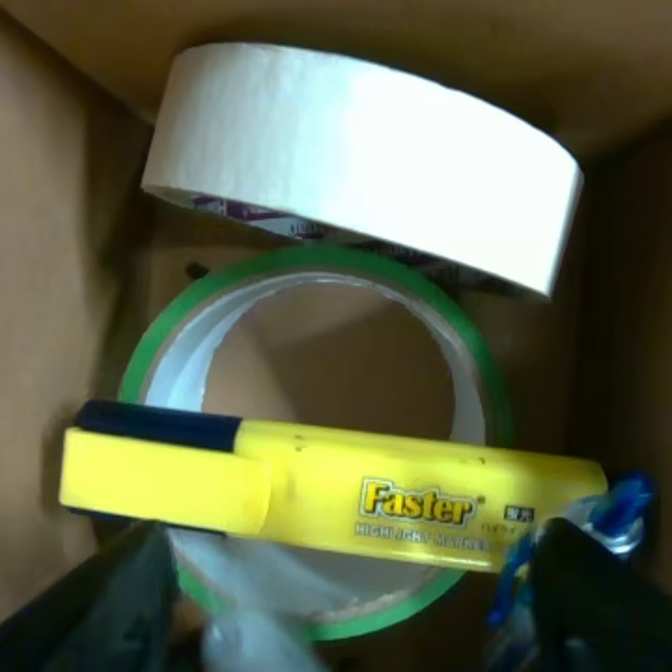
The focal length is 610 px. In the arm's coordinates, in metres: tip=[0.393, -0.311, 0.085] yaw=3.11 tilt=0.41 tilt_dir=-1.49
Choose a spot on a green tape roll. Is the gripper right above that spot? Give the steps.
Green tape roll: pixel (182, 338)
Going straight down, the gripper lands at: (365, 506)
Error right in the picture ≈ -0.043 m
Error up in the picture ≈ 0.031 m
Picture right, in the arm's axes = (cos(yaw), sin(yaw)) = (cos(3.11), sin(3.11)) = (-1.000, 0.032)
Picture up, in the arm's axes = (-sin(yaw), cos(yaw)) = (-0.032, -1.000)
Move = error right * picture right + error up * picture up = -0.043 * (-1.000, 0.032) + 0.031 * (-0.032, -1.000) = (0.042, -0.032) m
Goal = tip + move = (0.393, -0.311) + (0.042, -0.032) = (0.435, -0.343) m
Length of the move = sqrt(0.042^2 + (-0.032)^2) = 0.053 m
Lined up (within 0.02 m)? 0.053 >= 0.02, so no
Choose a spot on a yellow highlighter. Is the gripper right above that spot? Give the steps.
Yellow highlighter: pixel (430, 503)
Going straight down, the gripper lands at: (365, 506)
Error right in the picture ≈ 0.013 m
Error up in the picture ≈ 0.000 m
Picture right, in the arm's axes = (cos(yaw), sin(yaw)) = (cos(3.11), sin(3.11)) = (-1.000, 0.032)
Picture up, in the arm's axes = (-sin(yaw), cos(yaw)) = (-0.032, -1.000)
Move = error right * picture right + error up * picture up = 0.013 * (-1.000, 0.032) + 0.000 * (-0.032, -1.000) = (-0.013, 0.000) m
Goal = tip + move = (0.393, -0.311) + (-0.013, 0.000) = (0.380, -0.311) m
Length of the move = sqrt((-0.013)^2 + 0.000^2) = 0.013 m
Lined up (within 0.02 m)? 0.013 < 0.02, so yes
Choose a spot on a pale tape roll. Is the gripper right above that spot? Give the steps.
Pale tape roll: pixel (301, 131)
Going straight down, the gripper lands at: (365, 506)
Error right in the picture ≈ -0.009 m
Error up in the picture ≈ 0.066 m
Picture right, in the arm's axes = (cos(yaw), sin(yaw)) = (cos(3.11), sin(3.11)) = (-1.000, 0.032)
Picture up, in the arm's axes = (-sin(yaw), cos(yaw)) = (-0.032, -1.000)
Move = error right * picture right + error up * picture up = -0.009 * (-1.000, 0.032) + 0.066 * (-0.032, -1.000) = (0.007, -0.066) m
Goal = tip + move = (0.393, -0.311) + (0.007, -0.066) = (0.400, -0.377) m
Length of the move = sqrt(0.007^2 + (-0.066)^2) = 0.066 m
Lined up (within 0.02 m)? 0.066 >= 0.02, so no
